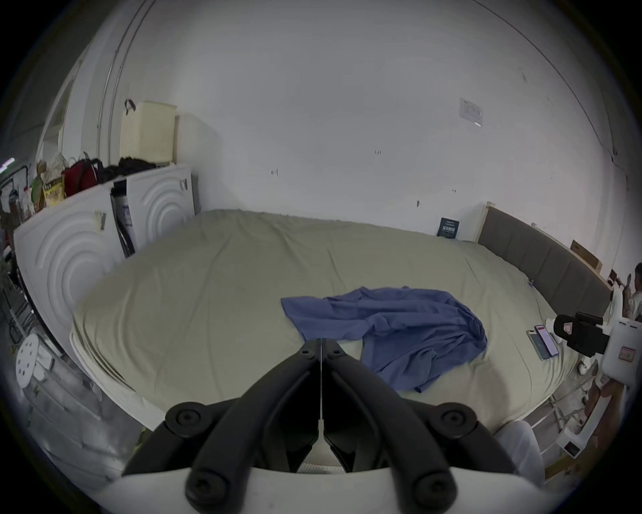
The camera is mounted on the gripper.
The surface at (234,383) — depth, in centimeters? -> 27.3 cm
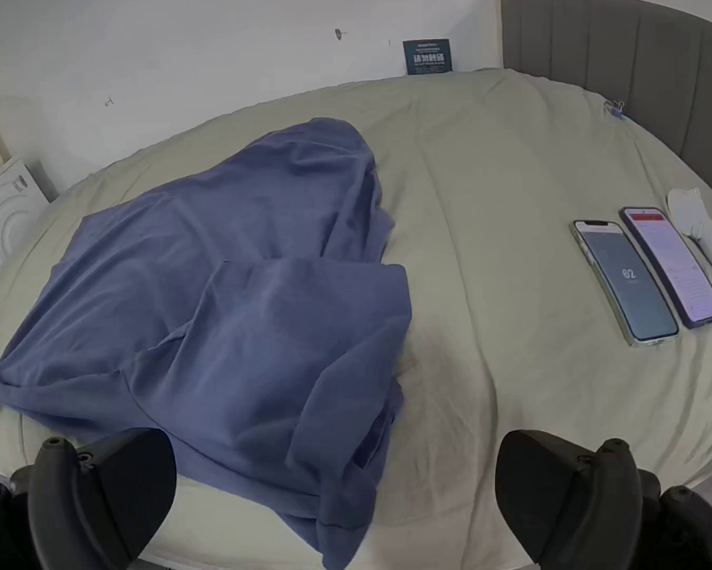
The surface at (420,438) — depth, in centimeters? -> 16.2 cm
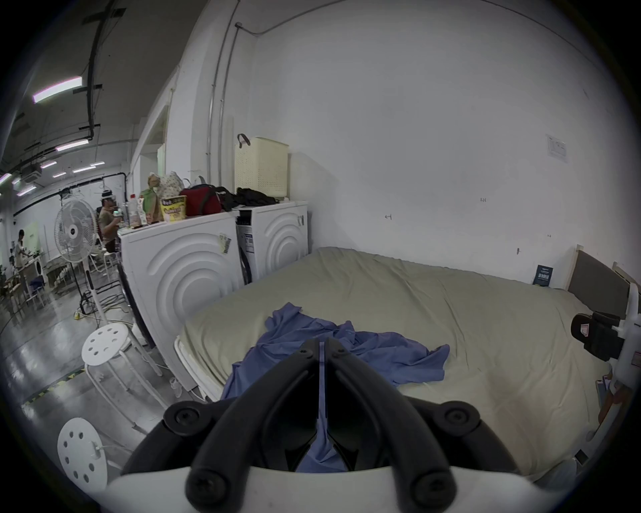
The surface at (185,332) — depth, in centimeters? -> 52.0 cm
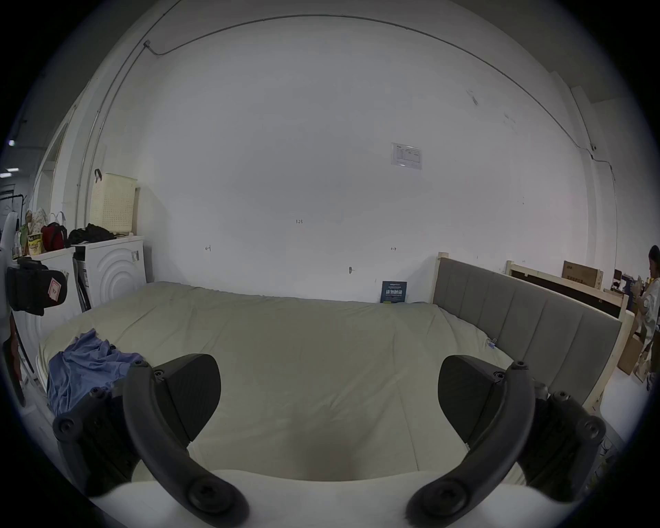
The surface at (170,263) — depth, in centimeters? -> 118.5 cm
